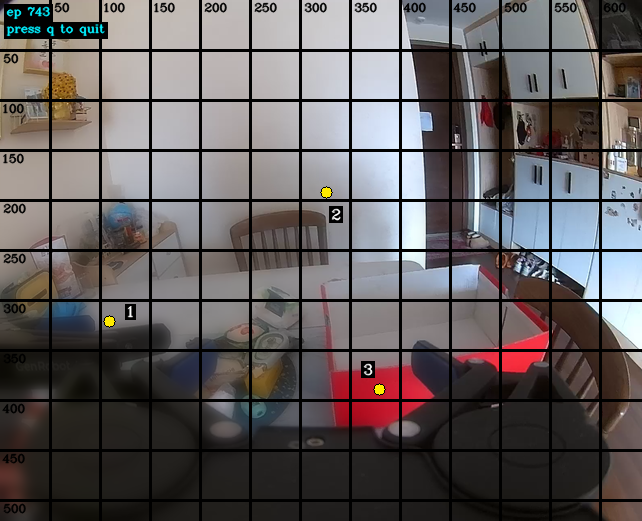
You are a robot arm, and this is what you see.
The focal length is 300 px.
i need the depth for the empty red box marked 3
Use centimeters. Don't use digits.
Twenty-nine centimetres.
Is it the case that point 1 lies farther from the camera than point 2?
No.
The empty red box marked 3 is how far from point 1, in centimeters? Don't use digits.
Seventy centimetres.
